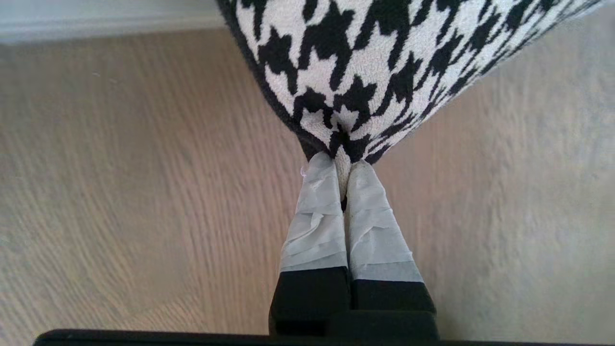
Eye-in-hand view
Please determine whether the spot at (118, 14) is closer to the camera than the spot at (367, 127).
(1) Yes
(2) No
2
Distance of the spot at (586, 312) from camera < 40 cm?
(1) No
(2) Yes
1
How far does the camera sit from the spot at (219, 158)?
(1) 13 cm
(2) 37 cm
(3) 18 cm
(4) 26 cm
4
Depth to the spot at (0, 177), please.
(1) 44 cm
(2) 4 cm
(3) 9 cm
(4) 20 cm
4
